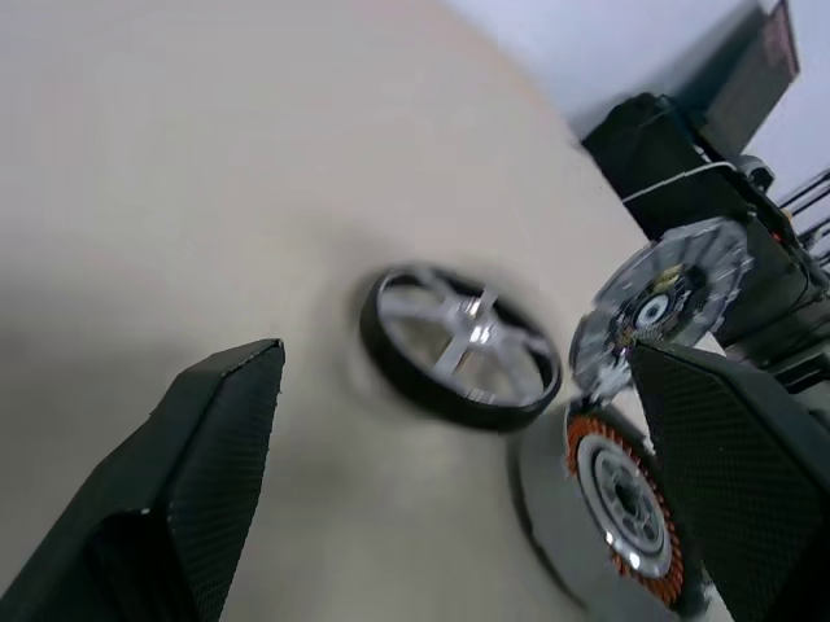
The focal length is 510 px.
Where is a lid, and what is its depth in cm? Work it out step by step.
Pixel: (669, 294)
Edges: (572, 366), (746, 241)
Apparent size = √((746 − 572)² + (366 − 241)²) = 214 px
Actual size ≈ 9.0 cm
Depth = focal length × actual size ÷ apparent size = 510 × 9.0 ÷ 214 = 21.4 cm
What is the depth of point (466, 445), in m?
0.202
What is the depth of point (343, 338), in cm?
18.9
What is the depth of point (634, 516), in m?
0.208
